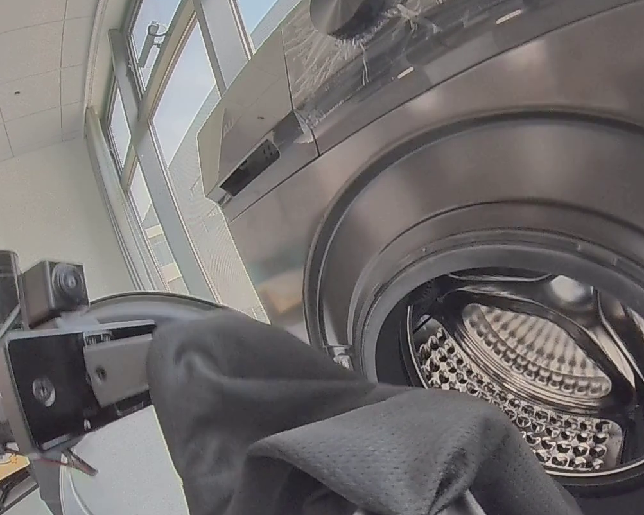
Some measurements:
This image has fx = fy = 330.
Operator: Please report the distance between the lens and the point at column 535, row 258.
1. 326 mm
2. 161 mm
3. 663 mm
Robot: 2. 161 mm
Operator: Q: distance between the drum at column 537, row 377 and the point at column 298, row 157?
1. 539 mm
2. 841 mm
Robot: 1. 539 mm
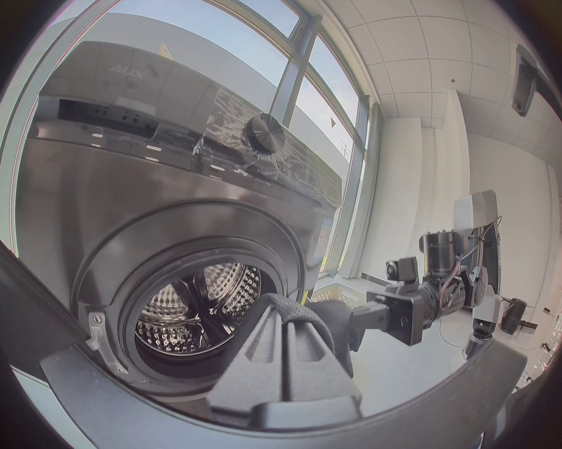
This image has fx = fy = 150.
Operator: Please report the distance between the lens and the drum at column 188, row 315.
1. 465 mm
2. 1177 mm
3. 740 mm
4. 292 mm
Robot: 1. 465 mm
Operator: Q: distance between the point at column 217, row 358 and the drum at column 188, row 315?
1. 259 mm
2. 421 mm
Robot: 1. 259 mm
